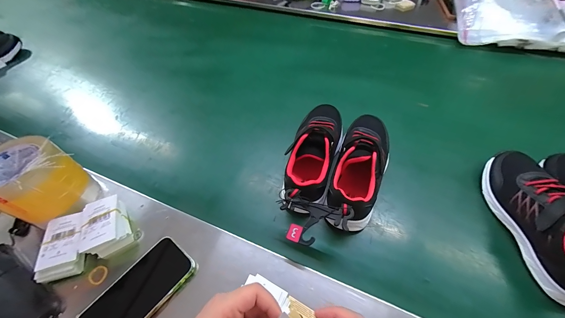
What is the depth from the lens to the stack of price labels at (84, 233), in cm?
38.4
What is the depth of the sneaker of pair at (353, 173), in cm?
42.7
